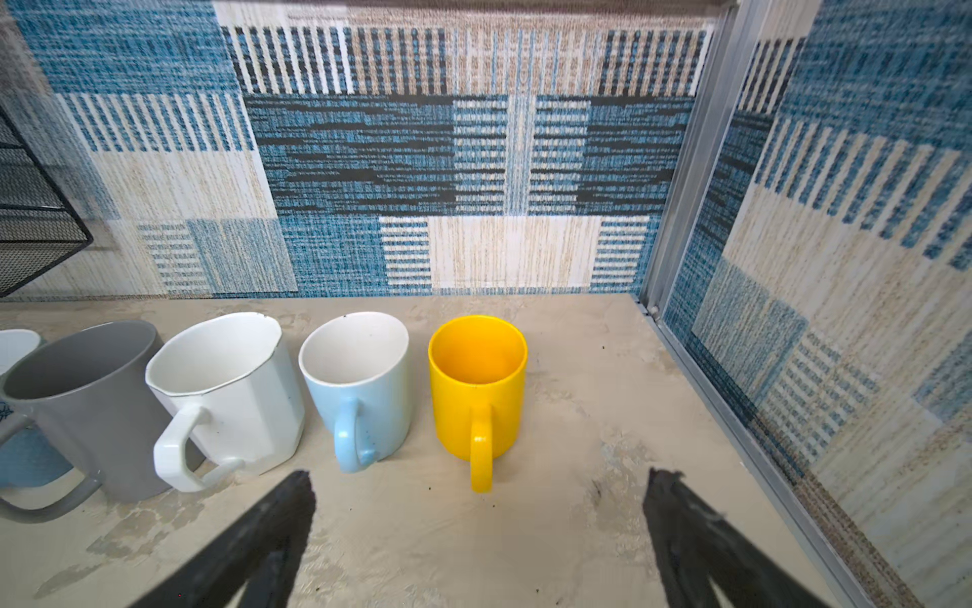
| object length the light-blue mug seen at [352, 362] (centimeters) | 12.0 |
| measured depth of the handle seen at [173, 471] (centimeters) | 20.2 |
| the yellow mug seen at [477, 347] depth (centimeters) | 32.2 |
